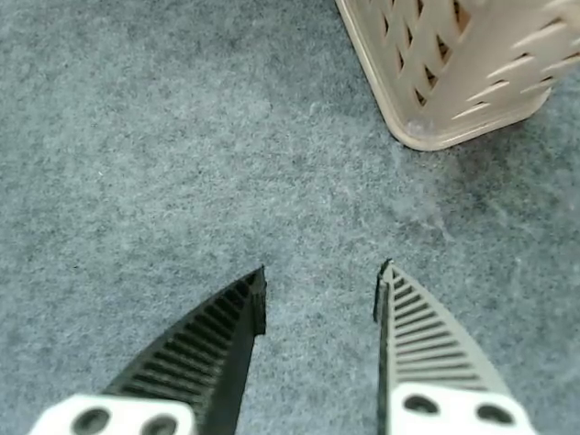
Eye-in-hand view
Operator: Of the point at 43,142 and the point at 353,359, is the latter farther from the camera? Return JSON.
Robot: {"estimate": false}
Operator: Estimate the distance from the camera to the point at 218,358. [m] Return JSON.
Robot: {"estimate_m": 0.093}
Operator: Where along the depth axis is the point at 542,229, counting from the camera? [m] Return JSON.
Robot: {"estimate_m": 0.166}
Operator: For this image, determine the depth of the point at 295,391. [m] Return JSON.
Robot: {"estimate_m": 0.164}
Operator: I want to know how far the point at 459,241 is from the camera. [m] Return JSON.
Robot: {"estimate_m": 0.168}
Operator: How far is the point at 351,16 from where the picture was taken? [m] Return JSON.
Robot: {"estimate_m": 0.183}
